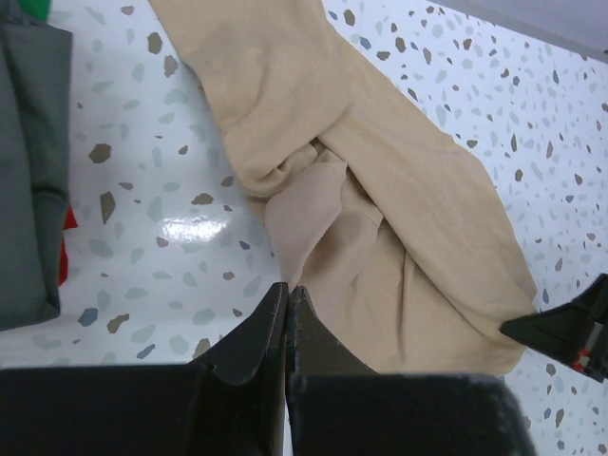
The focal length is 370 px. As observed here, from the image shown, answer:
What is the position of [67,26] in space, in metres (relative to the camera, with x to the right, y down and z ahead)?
(-0.202, -0.171, 0.305)

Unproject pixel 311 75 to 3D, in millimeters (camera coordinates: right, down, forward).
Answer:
(1, -146, 347)

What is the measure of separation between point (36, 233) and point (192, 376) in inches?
8.37

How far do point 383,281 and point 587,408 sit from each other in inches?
15.81

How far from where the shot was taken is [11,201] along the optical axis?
19.0 centimetres

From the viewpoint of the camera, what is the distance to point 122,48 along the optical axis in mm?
320

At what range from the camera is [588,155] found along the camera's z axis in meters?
0.57

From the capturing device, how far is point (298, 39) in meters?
0.36

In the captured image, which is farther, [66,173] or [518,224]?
[518,224]

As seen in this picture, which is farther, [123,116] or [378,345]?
[378,345]

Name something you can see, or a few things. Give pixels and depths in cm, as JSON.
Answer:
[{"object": "grey shirt", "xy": [28, 171], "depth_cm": 19.8}, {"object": "tan shirt", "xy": [399, 190], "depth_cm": 38.9}]

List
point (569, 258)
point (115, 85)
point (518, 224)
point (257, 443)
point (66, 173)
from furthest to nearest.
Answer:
point (569, 258), point (518, 224), point (115, 85), point (66, 173), point (257, 443)

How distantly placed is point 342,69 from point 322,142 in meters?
0.08

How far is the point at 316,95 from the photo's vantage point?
0.35 m

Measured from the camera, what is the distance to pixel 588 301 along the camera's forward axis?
366 mm

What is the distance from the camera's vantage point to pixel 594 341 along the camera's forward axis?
13.60 inches

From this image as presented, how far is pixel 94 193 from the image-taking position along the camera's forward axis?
11.99 inches

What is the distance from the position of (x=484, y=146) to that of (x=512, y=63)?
14.1cm
